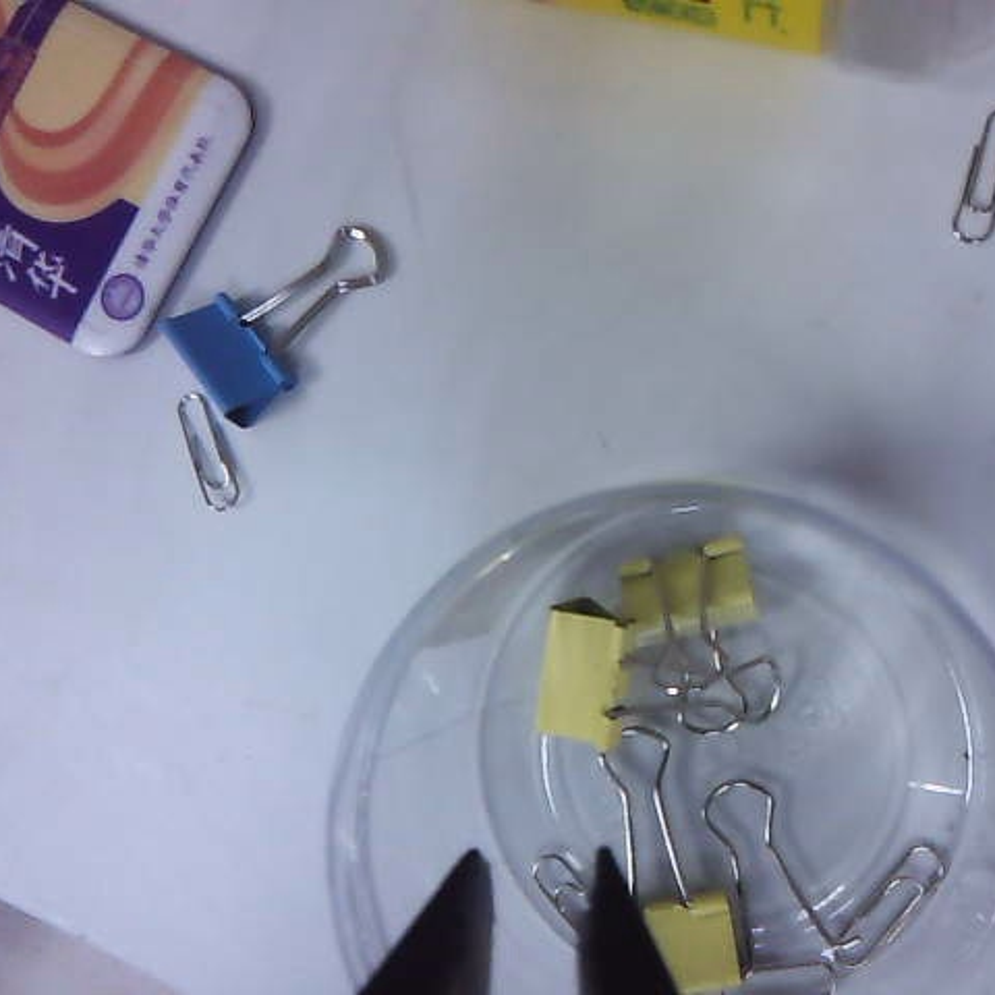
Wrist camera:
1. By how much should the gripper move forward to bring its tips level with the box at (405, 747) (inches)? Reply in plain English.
Ignoring sideways offset, the box at (405, 747) is ahead of the fingertips along the gripper's pointing direction by 3.1 inches.
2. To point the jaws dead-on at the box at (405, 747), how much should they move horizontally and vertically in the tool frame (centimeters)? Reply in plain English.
The alignment correction needed for the box at (405, 747) in gripper coordinates is 4.1 centimeters left and 6.7 centimeters down.
